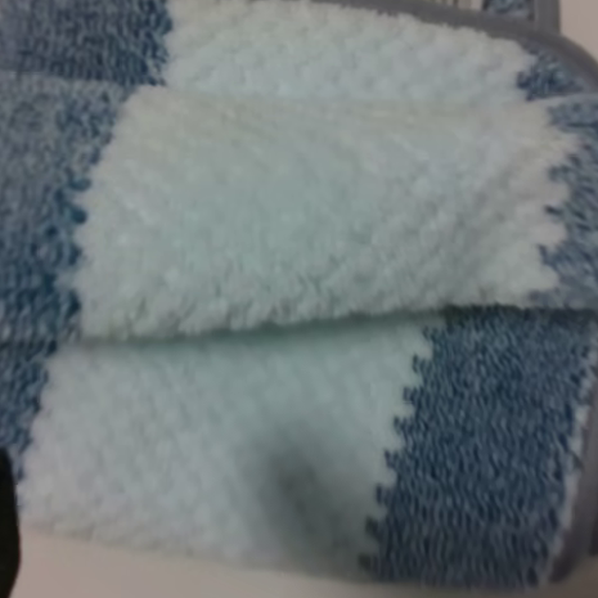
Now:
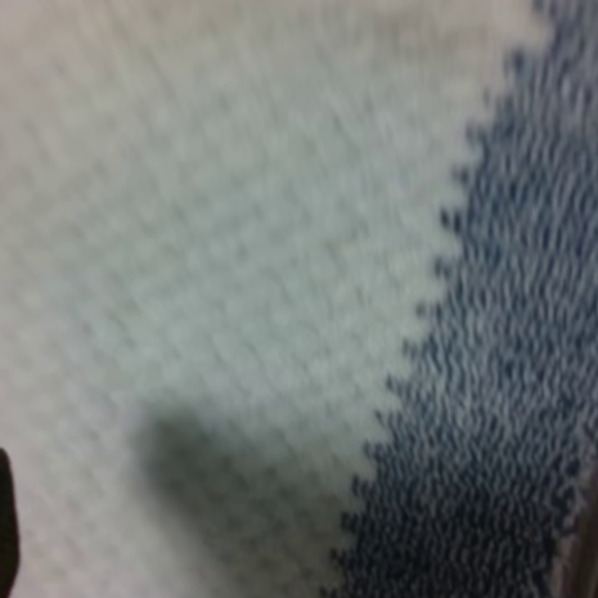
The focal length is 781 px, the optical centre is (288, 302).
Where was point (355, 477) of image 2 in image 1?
[414, 352]
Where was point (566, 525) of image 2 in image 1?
[583, 397]
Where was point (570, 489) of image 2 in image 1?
[586, 366]
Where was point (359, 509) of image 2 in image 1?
[416, 380]
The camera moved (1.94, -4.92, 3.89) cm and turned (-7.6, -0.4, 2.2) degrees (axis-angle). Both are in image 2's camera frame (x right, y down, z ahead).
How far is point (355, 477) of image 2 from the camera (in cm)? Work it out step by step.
Same point in image 1: (414, 352)
Lens distortion: small
With the camera's turn undone = (414, 352) rotated by (7.6, 0.4, -2.2) degrees = (420, 243)
Disparity in y = 243 - 477 = -234 px
Pixels from centre = 243 - 302 = -59 px
Depth = (focal length × move down - pixels from centre × move ahead) / disparity = (781 × (-4.92) - (-59) × 3.89) / (-234) = (-3842.52 - (-229.51)) / (-234) = -3613.01 / (-234) = 15.4 cm
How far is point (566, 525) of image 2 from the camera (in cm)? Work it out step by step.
Same point in image 1: (583, 397)
Lens distortion: small
With the camera's turn undone = (583, 397) rotated by (7.6, 0.4, -2.2) degrees = (589, 282)
Disparity in y = 282 - 525 = -243 px
Pixels from centre = 282 - 302 = -20 px
Depth = (focal length × move down - pixels from centre × move ahead) / disparity = (781 × (-4.92) - (-20) × 3.89) / (-243) = (-3842.52 - (-77.8)) / (-243) = -3764.72 / (-243) = 15.5 cm
